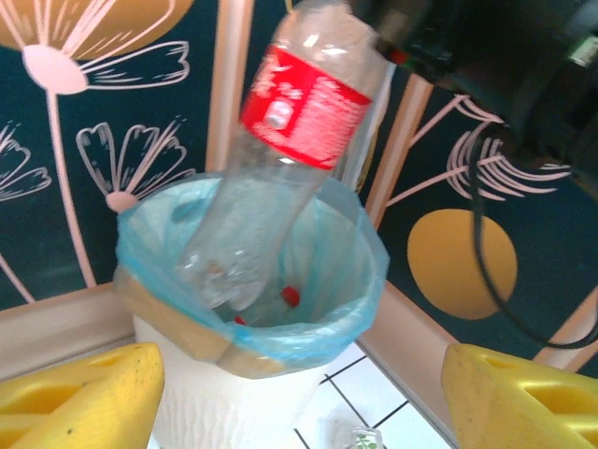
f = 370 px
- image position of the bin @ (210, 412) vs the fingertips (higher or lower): Lower.
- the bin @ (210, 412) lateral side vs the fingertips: Left.
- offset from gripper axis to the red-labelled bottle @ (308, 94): 0.4 cm to the right, 4.9 cm up.
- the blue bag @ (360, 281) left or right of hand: Right.
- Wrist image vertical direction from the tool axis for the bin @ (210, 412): Down.
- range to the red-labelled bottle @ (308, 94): 18.6 cm.
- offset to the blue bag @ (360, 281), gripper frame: 6.1 cm to the right, 14.6 cm down, 24.6 cm forward.
